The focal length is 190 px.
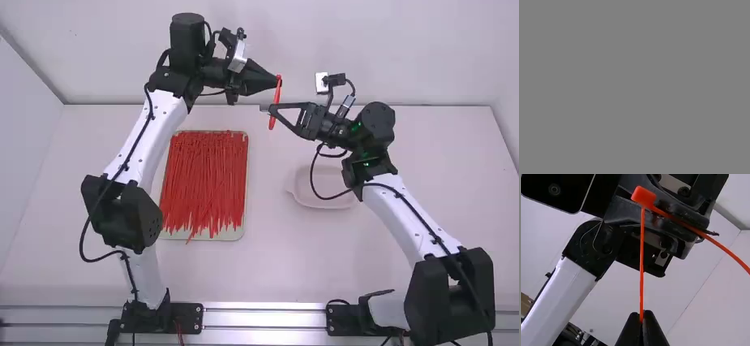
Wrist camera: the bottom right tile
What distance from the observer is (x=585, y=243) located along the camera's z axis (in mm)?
234

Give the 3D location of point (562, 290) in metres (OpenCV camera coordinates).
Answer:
(-0.099, 0.041, 0.267)

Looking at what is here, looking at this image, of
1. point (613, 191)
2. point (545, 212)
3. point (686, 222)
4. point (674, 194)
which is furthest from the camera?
point (545, 212)

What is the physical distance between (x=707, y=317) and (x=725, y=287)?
0.435 ft

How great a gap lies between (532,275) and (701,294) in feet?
2.378

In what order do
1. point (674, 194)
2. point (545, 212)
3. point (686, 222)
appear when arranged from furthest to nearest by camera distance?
1. point (545, 212)
2. point (674, 194)
3. point (686, 222)

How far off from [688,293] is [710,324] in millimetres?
211

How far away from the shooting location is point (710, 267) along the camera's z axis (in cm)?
86.6

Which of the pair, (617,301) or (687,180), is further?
(617,301)

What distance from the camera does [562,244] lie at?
81.3 centimetres

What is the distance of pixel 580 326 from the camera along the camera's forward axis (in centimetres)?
87.2

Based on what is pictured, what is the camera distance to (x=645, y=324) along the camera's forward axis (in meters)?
0.077

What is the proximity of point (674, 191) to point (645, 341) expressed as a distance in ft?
0.322

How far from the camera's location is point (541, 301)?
0.280 meters

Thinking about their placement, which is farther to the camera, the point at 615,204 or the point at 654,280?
the point at 654,280

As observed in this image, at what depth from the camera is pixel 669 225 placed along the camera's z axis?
0.231 feet

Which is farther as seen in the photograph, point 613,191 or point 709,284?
point 709,284

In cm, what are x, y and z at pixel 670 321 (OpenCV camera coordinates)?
(16.1, 27.7, 89.1)

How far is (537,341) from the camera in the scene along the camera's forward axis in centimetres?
29.3

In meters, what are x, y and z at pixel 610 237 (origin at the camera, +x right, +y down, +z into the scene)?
(-0.019, -0.017, 0.145)

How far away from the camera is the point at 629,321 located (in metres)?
0.081

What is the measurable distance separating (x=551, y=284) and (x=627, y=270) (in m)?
0.585

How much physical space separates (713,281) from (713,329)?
22.5cm
